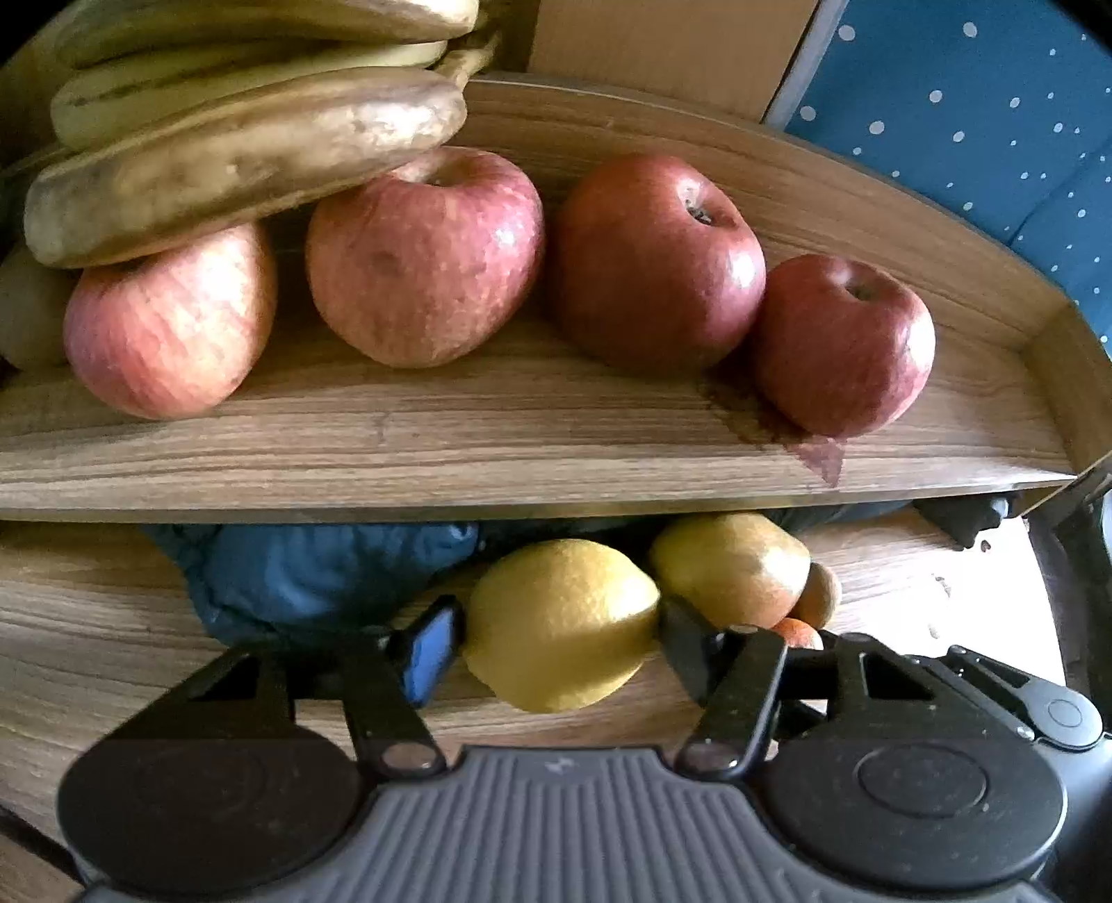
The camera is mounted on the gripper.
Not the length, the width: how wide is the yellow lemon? I'd say 52 millimetres.
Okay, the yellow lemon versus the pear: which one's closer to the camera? Closer: the yellow lemon
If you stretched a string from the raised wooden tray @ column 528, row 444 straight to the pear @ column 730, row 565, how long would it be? About 76 millimetres, straight-line.
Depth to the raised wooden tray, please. The depth is 142 millimetres.
